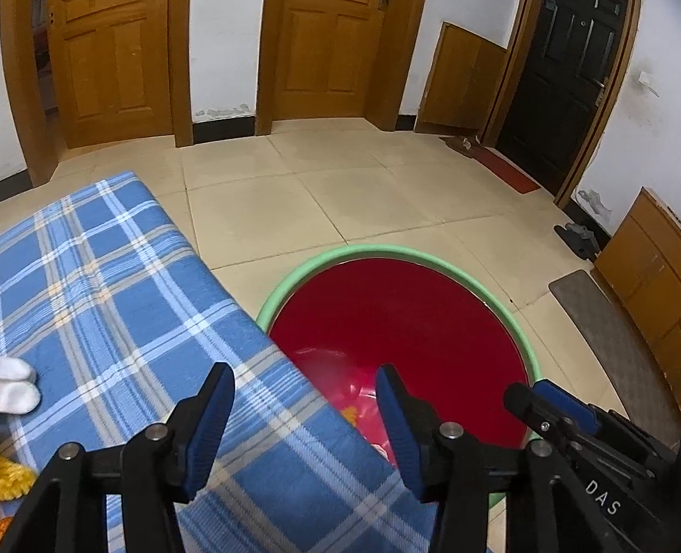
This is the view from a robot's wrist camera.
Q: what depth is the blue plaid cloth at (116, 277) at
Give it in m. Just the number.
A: 0.199
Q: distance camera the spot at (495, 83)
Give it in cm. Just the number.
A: 203.9
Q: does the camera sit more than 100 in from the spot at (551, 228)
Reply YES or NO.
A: NO
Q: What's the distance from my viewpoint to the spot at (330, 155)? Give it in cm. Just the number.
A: 162.0
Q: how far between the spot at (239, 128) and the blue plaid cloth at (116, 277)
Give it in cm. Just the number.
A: 165.0
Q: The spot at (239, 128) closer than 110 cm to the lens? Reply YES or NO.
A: NO
